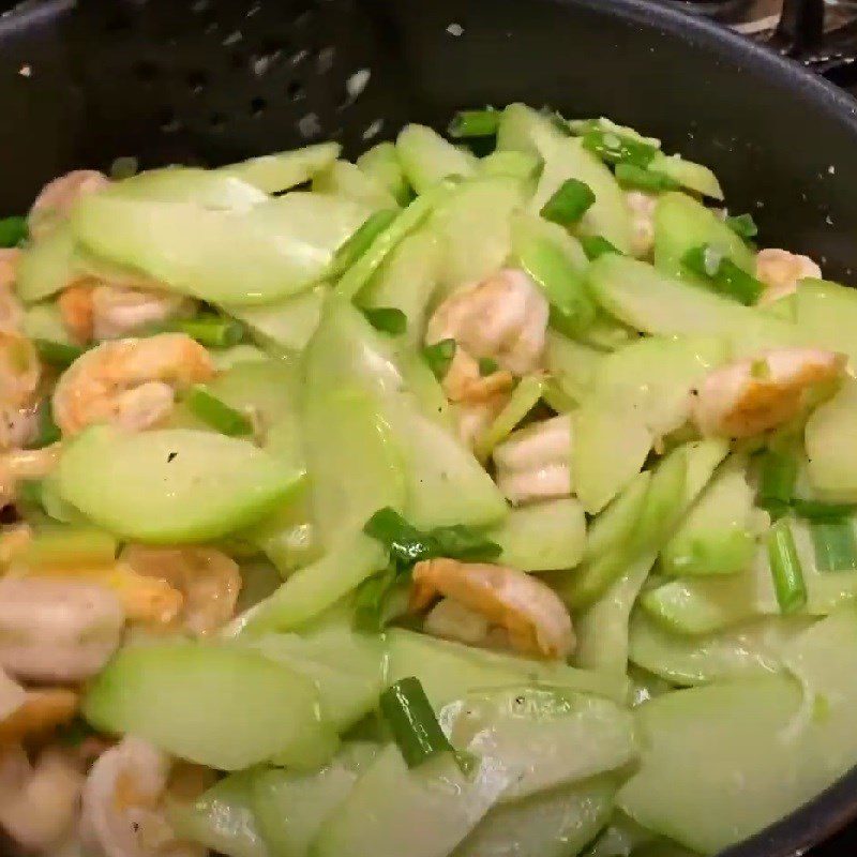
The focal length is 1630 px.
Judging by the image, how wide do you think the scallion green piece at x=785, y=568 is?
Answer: 7 millimeters
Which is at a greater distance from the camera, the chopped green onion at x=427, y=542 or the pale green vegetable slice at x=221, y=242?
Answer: the pale green vegetable slice
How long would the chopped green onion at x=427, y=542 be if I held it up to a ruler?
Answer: 33 millimeters
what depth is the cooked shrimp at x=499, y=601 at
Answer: 381 millimeters
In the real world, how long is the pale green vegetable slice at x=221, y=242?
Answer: 74 millimeters
